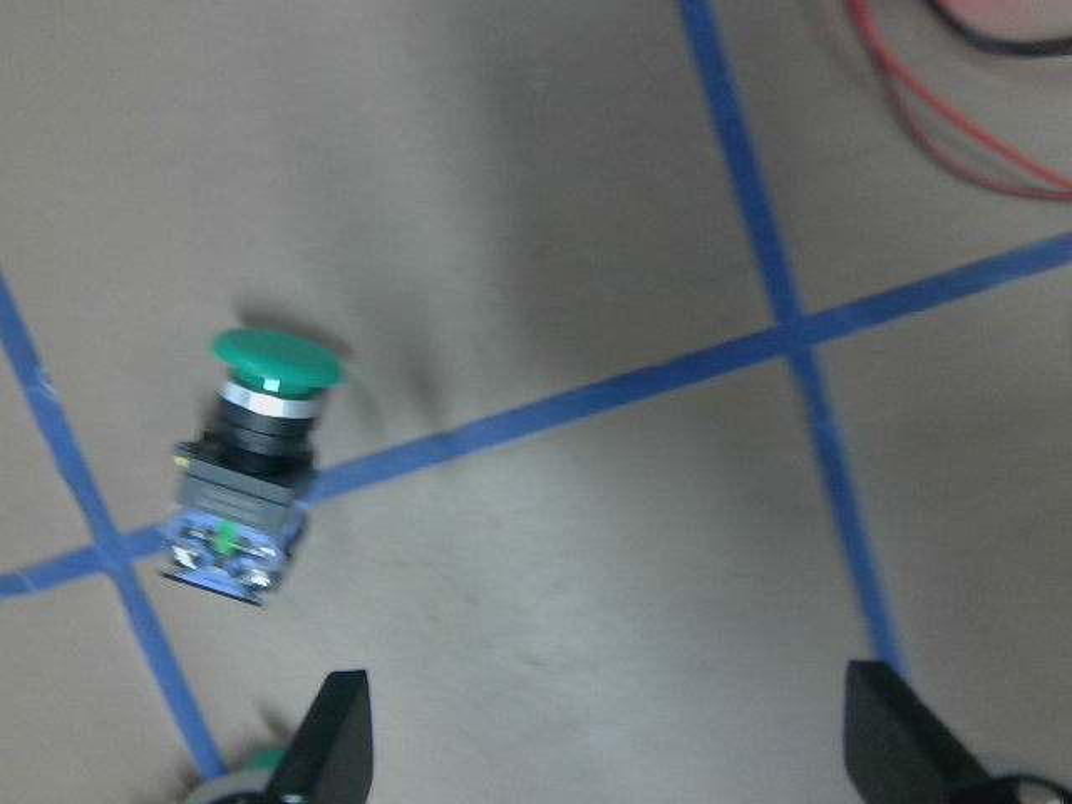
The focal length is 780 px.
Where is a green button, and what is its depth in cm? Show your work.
Location: (280, 364)
Edges: (212, 346), (339, 380)
Size in the image = √((339 - 212)² + (380 - 346)²) = 131 px
Actual size ≈ 3.6 cm
Distance = focal length · actual size / size in the image = 780 · 3.6 / 131 = 21.4 cm
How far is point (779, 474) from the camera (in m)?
0.266
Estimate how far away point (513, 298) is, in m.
0.254
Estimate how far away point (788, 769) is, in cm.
28.6
